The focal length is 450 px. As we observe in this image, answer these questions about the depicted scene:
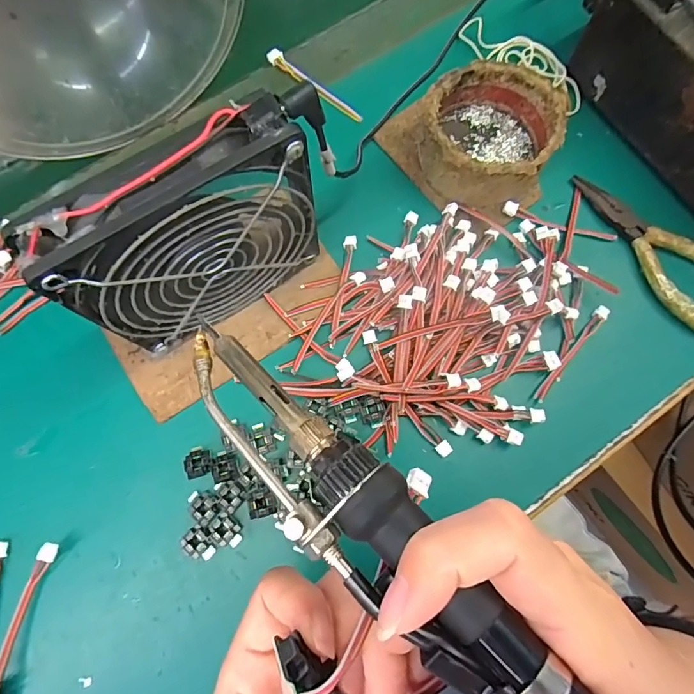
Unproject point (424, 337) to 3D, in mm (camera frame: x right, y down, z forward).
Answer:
(46, -6, 265)

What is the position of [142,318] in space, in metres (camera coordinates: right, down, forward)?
(-0.102, -0.014, 0.224)

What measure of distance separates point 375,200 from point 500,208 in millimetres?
83

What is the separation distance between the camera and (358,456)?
13.0 centimetres

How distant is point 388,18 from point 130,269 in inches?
11.26

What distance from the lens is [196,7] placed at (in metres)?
0.267

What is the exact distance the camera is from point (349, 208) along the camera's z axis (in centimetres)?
30.8

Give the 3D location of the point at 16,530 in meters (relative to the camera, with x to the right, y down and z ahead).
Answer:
(-0.189, 0.105, 0.257)

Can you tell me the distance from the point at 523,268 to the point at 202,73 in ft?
0.806

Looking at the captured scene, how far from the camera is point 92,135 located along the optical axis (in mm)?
294

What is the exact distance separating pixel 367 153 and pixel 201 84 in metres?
0.122

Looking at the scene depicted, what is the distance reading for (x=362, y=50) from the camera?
1.085ft

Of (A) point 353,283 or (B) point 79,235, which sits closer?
(B) point 79,235

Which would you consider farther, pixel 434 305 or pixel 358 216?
pixel 358 216

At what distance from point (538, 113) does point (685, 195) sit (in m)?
0.110

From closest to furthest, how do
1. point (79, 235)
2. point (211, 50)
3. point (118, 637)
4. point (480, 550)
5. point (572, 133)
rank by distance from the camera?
point (480, 550)
point (79, 235)
point (118, 637)
point (211, 50)
point (572, 133)

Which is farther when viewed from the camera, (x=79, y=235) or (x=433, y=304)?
(x=433, y=304)

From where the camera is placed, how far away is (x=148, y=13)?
0.911ft

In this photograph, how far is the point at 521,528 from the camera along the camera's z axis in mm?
110

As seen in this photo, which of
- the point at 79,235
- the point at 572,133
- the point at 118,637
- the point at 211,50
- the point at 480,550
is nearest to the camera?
the point at 480,550

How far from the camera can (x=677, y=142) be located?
0.280 metres

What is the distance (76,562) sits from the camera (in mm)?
255

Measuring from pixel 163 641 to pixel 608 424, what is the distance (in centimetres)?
28.3
